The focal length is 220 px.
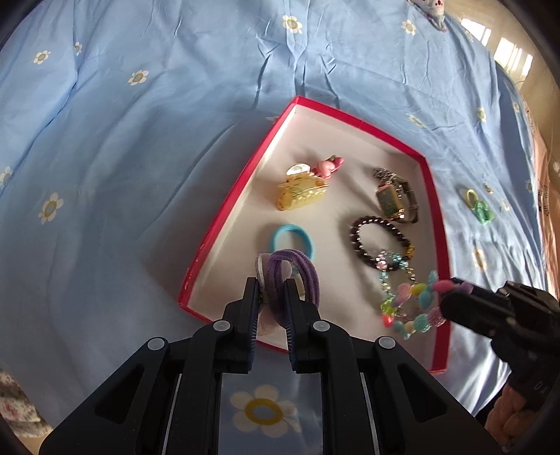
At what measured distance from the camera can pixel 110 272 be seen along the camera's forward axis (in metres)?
0.14

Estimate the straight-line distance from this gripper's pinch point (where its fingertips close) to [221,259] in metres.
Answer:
0.04

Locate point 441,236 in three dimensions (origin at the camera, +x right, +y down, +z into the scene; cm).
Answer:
(18.4, 0.7, 17.8)

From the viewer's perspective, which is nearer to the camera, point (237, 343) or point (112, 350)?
point (237, 343)

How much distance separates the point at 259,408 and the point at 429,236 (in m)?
0.24

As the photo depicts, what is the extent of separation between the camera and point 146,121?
24.1 centimetres

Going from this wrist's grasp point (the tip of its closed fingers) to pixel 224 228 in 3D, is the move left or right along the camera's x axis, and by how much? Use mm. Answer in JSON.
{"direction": "left", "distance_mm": 33}

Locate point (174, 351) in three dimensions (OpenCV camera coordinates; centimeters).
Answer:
(-3.6, 4.5, 6.6)

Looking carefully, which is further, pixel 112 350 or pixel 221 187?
pixel 221 187

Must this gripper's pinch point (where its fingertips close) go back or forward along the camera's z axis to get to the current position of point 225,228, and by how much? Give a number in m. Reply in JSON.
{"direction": "forward", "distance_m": 0.026}

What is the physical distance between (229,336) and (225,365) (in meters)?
0.01

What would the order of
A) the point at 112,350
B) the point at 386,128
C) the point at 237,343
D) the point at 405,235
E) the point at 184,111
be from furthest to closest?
the point at 386,128
the point at 184,111
the point at 405,235
the point at 112,350
the point at 237,343

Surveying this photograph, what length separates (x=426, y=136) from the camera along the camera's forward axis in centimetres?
31.0

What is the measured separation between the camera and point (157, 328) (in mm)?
119

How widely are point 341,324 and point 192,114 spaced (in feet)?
1.01

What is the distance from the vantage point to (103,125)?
0.23 metres

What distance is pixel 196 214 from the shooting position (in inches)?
6.50

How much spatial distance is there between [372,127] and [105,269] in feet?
1.15

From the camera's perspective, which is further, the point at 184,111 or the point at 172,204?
the point at 184,111

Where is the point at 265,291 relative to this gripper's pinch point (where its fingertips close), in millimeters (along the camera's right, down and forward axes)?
(-2, -2, -17)

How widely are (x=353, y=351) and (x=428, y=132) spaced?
0.46 m

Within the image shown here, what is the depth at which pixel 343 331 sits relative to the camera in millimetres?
73

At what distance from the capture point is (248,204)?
182mm

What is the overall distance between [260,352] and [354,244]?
118mm

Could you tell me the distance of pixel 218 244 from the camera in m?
0.15

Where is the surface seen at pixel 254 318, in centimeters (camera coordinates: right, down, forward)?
(-0.7, 3.7, 8.5)

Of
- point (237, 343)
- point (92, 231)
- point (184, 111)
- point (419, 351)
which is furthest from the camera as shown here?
point (184, 111)
